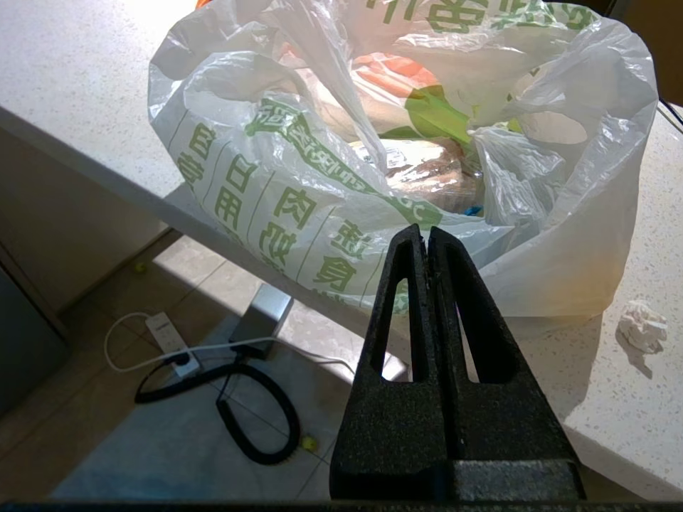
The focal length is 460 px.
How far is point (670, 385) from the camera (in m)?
0.39
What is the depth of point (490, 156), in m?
0.40
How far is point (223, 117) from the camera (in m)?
0.35
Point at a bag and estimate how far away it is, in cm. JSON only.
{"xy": [291, 77], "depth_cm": 41.2}
